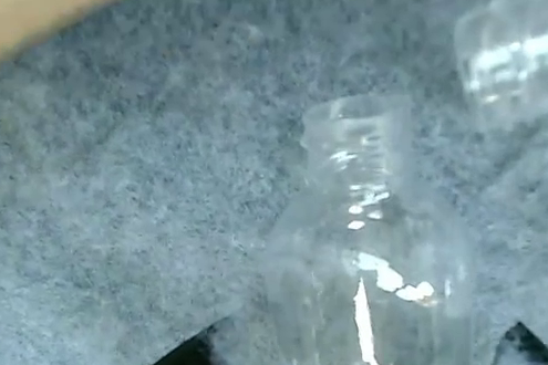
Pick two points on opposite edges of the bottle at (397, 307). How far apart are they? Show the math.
True span ≈ 5.2 cm
Opposite edges: (269, 307), (471, 307)
Span in pixels = 471 − 269 = 202 px
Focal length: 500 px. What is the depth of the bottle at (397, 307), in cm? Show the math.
Distance from the camera = focal length × true span / span in pixels = 500 × 5.2 / 202 = 12.9 cm
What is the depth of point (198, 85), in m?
0.11
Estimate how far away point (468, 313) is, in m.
0.13
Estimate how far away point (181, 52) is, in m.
0.10
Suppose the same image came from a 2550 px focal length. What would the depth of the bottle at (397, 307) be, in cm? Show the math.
Distance from the camera = focal length × true span / span in pixels = 2550 × 5.2 / 202 = 65.6 cm
